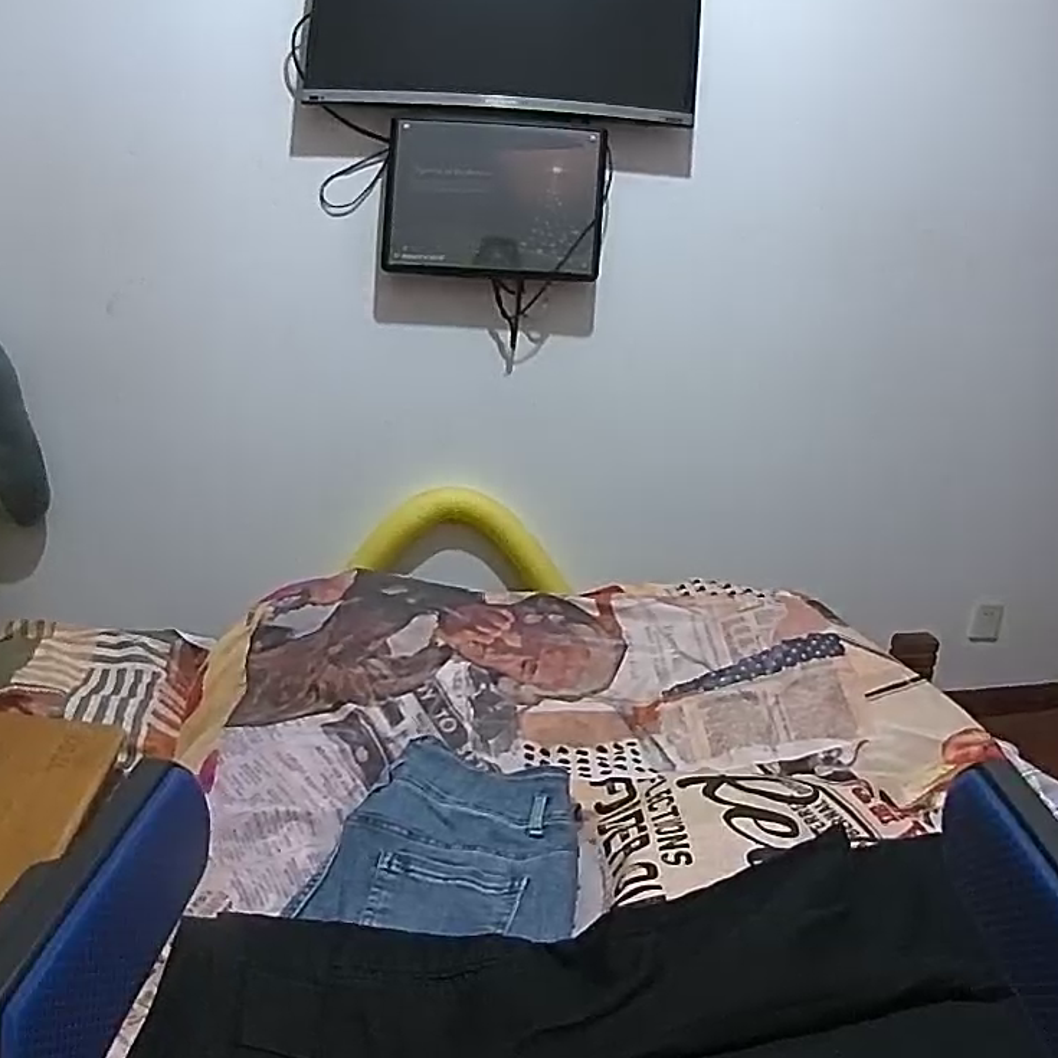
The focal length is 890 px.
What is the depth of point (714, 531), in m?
1.803
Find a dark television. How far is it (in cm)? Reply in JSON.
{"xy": [501, 7], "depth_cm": 140.1}
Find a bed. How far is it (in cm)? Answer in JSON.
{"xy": [760, 684], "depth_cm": 88.6}
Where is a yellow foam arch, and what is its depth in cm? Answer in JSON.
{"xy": [465, 513], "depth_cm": 168.2}
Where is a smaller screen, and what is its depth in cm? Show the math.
Pixel: (494, 202)
Edge pixels: (380, 198), (604, 211)
Span in pixels = sqrt((604 - 380)^2 + (211 - 198)^2) = 224 px
True span: about 40.0 cm
Distance = focal length * true span / span in pixels = 890 * 40.0 / 224 = 158.9 cm
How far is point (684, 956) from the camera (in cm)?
48.2
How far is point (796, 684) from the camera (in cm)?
87.8
